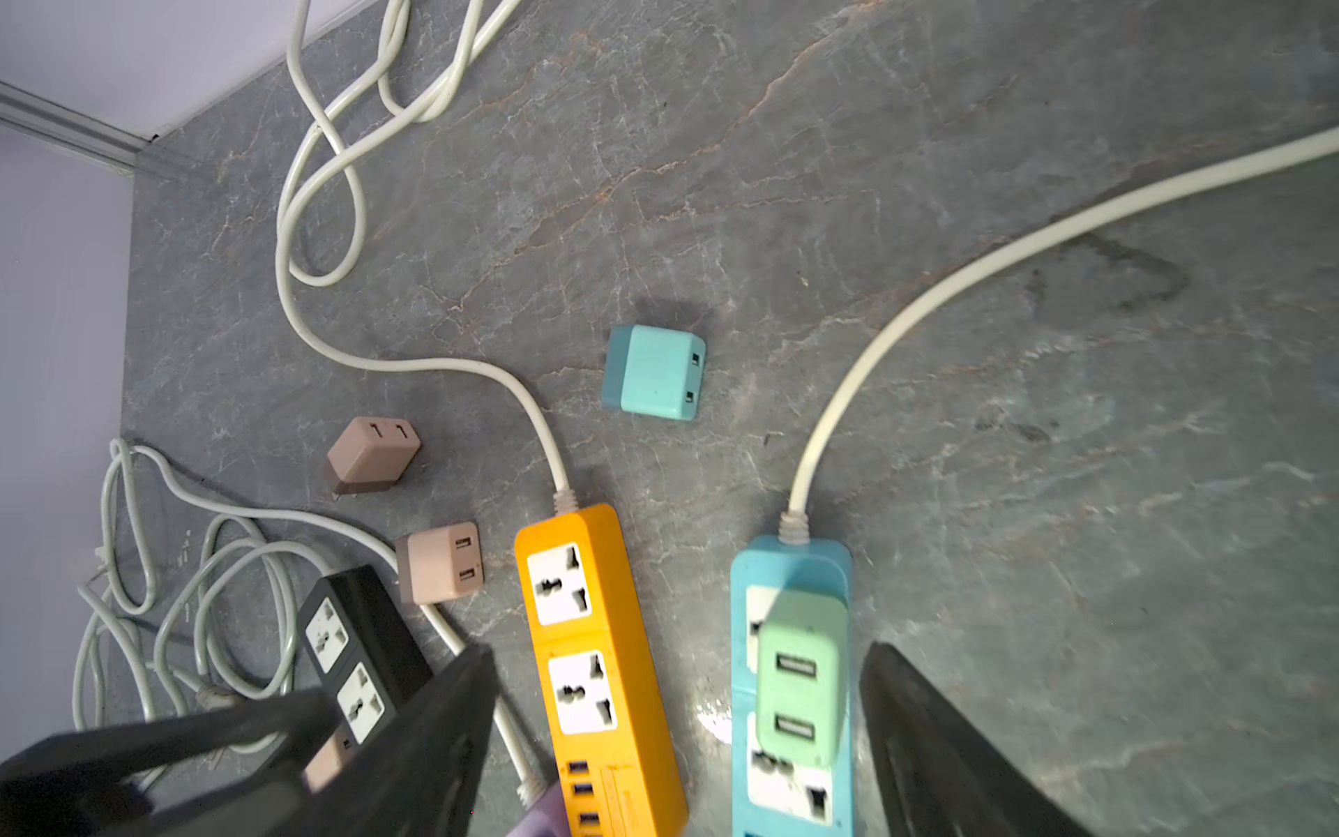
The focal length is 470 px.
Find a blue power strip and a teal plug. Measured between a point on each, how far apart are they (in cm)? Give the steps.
Blue power strip: pixel (811, 568), depth ~ 19.3 cm
Teal plug: pixel (806, 626), depth ~ 15.3 cm
Offset across the image ~ 1.4 cm
Depth offset = 19.3 - 15.3 = 4.0 cm
Distance = sqrt(offset across the image**2 + depth offset**2) = sqrt(1.4**2 + 4.0**2) = 4.2 cm
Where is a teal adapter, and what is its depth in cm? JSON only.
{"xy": [657, 358], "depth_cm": 23.1}
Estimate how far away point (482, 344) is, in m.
0.31
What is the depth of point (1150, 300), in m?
0.18
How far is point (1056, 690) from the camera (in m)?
0.18
